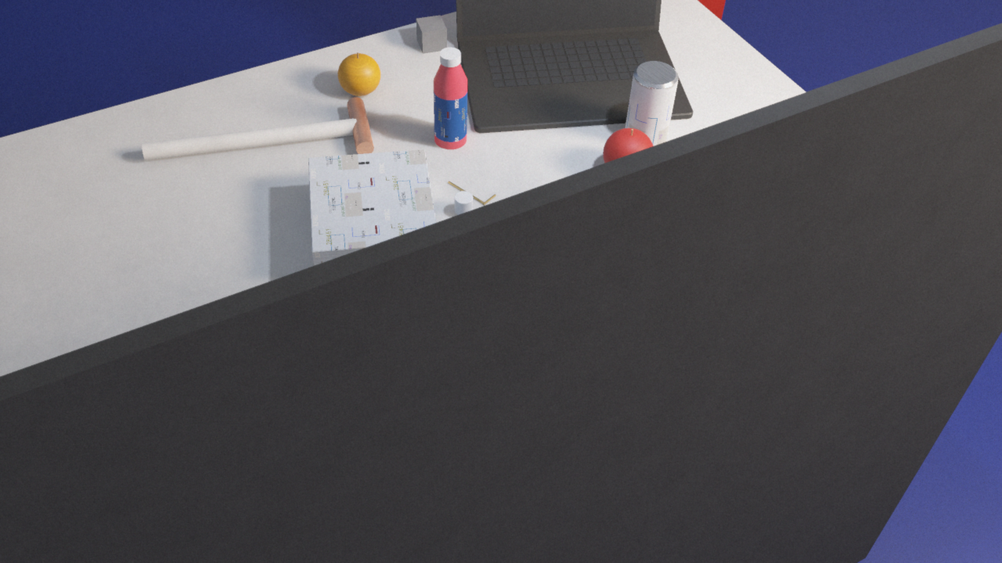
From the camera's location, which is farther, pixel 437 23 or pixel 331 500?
pixel 437 23

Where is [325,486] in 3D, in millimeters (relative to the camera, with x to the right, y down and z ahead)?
(-155, 181, 920)

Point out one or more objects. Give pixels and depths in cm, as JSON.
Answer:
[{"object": "box", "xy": [366, 200], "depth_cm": 142.7}, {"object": "block", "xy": [431, 34], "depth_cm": 173.8}]

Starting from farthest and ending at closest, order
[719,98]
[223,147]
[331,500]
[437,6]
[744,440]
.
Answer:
[437,6]
[719,98]
[223,147]
[744,440]
[331,500]

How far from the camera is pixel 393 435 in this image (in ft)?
3.012

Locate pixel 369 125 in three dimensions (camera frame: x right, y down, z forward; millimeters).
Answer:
(-203, -240, 1608)

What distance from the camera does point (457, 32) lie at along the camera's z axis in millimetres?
1759

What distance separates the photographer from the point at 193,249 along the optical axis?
1.437 m

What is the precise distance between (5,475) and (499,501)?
20.69 inches

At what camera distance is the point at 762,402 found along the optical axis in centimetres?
127.4

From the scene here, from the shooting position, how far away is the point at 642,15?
1790 millimetres

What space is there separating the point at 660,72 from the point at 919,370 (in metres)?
0.565

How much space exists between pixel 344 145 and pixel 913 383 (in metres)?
0.910

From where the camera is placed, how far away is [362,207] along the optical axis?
4.649 feet

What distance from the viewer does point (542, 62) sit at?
173.4 centimetres

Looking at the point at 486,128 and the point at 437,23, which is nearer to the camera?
the point at 486,128

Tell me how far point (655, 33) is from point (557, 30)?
171 mm

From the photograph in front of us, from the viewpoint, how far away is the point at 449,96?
152.2 cm
